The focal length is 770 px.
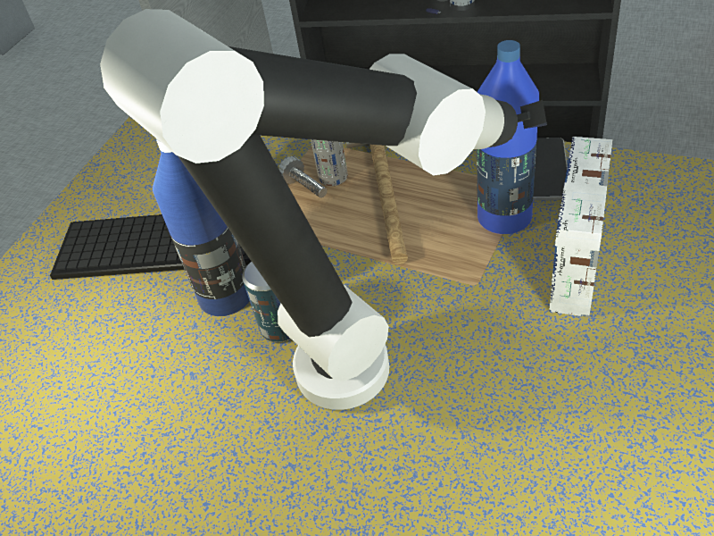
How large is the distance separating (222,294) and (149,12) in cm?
54.6

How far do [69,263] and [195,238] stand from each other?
33.8 cm

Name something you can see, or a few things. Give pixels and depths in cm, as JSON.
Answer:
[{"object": "bottle", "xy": [512, 158], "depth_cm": 112.6}, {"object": "phone", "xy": [550, 169], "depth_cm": 132.0}, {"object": "bolt", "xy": [297, 174], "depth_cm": 135.4}]

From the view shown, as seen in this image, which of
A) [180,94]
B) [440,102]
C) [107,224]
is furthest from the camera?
[107,224]

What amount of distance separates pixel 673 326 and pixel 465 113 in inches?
18.65

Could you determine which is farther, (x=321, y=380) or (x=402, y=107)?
(x=321, y=380)

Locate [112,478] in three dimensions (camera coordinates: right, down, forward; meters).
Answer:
(-0.321, 0.276, 1.015)

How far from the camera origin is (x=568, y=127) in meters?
2.480

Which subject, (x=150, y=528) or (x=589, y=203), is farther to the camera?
(x=589, y=203)

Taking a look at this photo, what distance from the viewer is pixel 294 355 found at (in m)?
1.080

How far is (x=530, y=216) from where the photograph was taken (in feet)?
4.063

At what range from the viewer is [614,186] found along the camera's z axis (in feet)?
4.212

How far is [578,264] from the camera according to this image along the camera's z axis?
103.4cm

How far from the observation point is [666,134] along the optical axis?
2474mm

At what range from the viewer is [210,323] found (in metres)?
1.181

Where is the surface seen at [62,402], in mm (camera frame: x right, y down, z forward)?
(-423, 193, 1111)

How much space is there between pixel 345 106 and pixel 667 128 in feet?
6.683

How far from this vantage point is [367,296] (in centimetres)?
118.2
